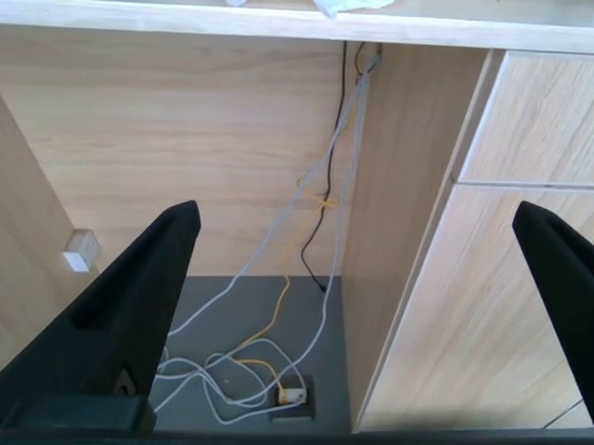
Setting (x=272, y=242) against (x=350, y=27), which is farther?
(x=272, y=242)

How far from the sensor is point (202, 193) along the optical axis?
1.061m

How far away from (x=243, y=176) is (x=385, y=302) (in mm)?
514

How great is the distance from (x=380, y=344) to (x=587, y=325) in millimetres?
603

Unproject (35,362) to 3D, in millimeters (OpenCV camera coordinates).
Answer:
(-46, 25, 77)

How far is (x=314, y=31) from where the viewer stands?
26.2 centimetres

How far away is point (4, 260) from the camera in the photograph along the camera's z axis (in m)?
0.897

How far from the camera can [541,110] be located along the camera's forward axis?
30.2 cm

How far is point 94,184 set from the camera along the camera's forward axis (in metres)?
1.054

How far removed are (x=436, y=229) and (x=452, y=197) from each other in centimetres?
4.8

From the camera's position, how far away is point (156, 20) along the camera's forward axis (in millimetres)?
263

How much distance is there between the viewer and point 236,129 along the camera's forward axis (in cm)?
92.3

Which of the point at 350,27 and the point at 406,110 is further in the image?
the point at 406,110

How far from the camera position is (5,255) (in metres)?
0.901

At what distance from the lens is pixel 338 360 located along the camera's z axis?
110.9 cm

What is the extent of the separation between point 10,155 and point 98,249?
353mm

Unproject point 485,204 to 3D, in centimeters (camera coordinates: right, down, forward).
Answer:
(17.7, -1.6, 37.8)

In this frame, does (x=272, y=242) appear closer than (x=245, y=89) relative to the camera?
No

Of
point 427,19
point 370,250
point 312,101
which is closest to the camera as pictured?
point 427,19

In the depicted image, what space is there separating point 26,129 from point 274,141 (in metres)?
0.527

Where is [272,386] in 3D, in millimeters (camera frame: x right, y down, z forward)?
(-59, 422, 1071)

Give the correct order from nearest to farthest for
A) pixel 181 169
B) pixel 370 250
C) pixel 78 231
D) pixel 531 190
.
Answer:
1. pixel 531 190
2. pixel 370 250
3. pixel 181 169
4. pixel 78 231

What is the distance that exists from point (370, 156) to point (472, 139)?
1.518 feet
